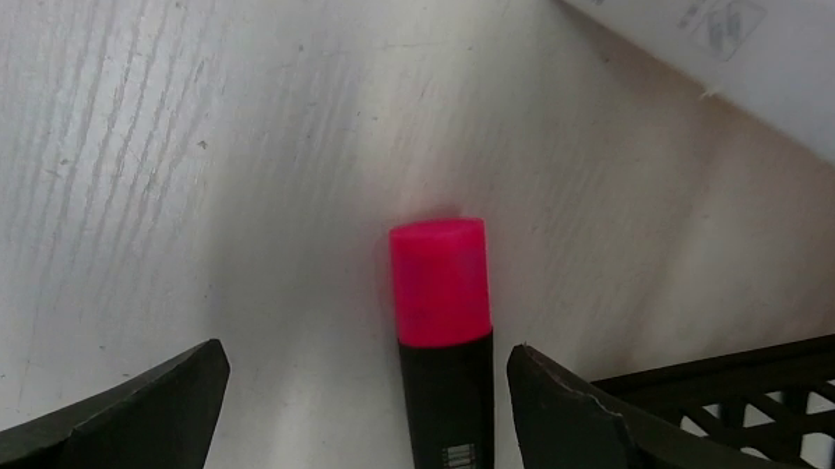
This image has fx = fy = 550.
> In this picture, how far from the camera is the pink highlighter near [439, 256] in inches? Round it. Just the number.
6
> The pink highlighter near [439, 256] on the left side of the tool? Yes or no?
No.
